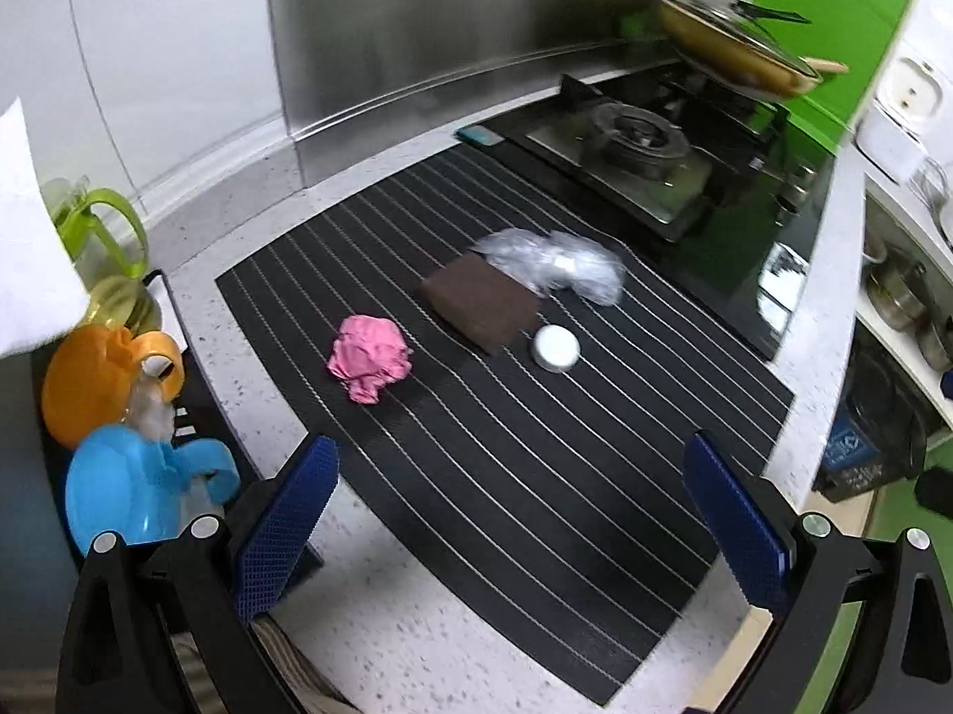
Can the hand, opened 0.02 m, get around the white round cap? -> No
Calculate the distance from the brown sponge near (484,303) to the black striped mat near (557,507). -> 0.144 m
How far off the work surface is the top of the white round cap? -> 0.016 m
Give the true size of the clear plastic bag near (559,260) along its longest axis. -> 0.116 m
